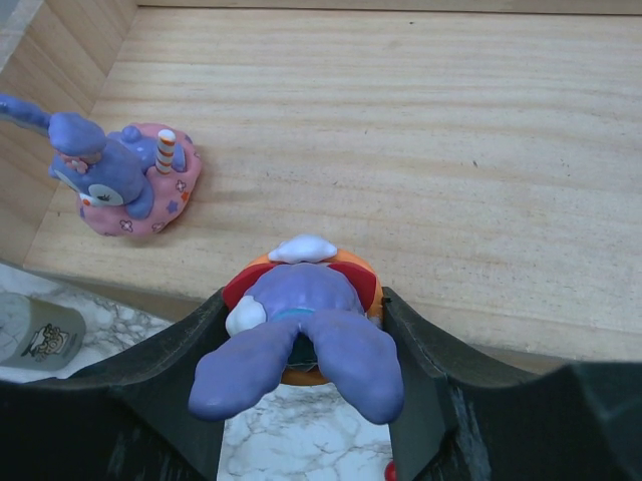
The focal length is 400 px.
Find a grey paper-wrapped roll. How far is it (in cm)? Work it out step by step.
Location: (41, 333)
Edge pixels: (36, 369), (44, 302)
Size in the image = sqrt((44 - 36)^2 + (369 - 302)^2) = 67 px
Physical size ≈ 10.3 cm
Distance from the camera = focal length * physical size / size in the image = 400 * 10.3 / 67 = 61.5 cm
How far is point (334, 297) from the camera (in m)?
0.110
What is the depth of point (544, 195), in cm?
17.8
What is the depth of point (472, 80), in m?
0.205
